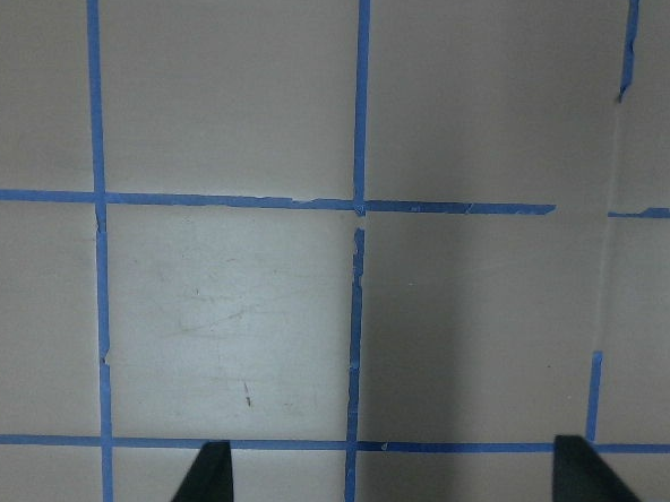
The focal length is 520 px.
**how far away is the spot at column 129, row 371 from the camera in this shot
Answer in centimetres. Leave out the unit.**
51.3

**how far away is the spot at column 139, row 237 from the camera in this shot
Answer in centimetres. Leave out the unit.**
49.9

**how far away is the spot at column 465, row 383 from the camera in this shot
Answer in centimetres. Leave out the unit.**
51.8

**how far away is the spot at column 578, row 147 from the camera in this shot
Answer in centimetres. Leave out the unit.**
49.2

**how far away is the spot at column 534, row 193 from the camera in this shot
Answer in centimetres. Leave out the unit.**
49.7

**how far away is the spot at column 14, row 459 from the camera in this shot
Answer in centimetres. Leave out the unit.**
52.2

